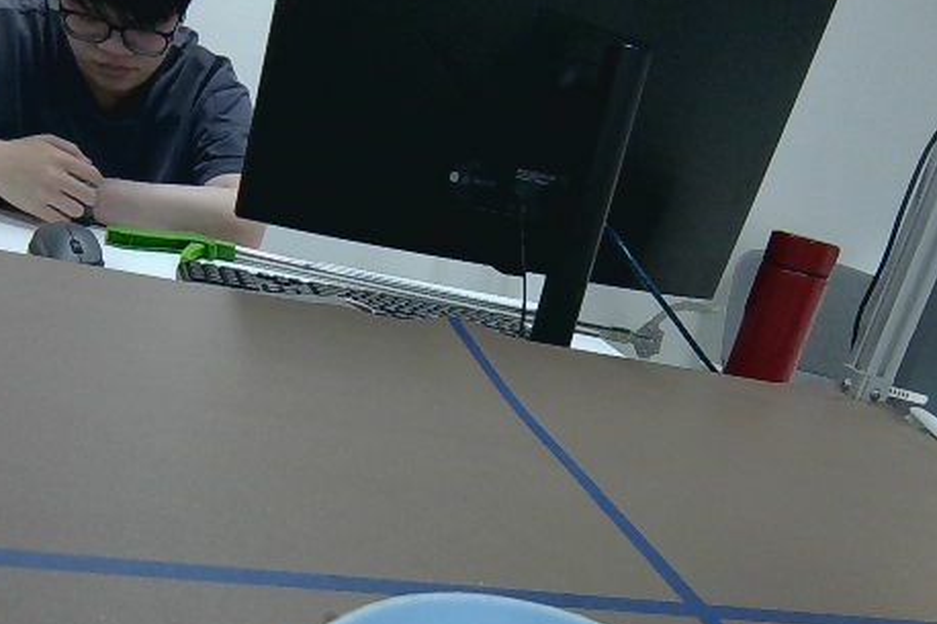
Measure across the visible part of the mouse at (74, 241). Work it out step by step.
Actual span ≈ 7.1 cm
Endpoints: (33, 235), (99, 246)
Apparent span = √((99 − 33)² + (246 − 235)²) = 67 px
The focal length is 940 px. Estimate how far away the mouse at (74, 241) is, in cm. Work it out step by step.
Distance from the camera = focal length × actual span / apparent span = 940 × 7.1 / 67 = 99.6 cm
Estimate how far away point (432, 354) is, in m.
0.640
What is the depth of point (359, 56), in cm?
73.9
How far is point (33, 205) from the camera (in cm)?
115.1
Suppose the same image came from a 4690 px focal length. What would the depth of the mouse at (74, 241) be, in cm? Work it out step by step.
Distance from the camera = focal length × actual span / apparent span = 4690 × 7.1 / 67 = 497.0 cm
